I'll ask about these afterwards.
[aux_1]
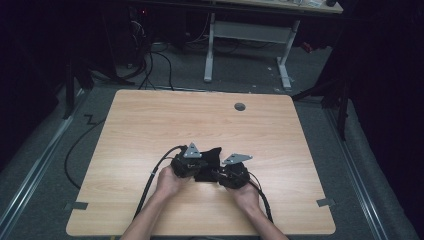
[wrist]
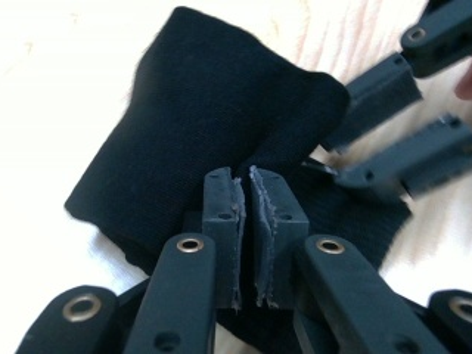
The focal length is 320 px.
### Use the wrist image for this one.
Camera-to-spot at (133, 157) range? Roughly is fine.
about 9 centimeters

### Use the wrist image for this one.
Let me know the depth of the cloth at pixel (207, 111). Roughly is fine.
about 9 centimeters

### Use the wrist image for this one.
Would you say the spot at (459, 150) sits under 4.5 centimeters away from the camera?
no

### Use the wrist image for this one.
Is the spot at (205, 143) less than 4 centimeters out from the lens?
no

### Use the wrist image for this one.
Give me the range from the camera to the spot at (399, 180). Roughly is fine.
about 11 centimeters

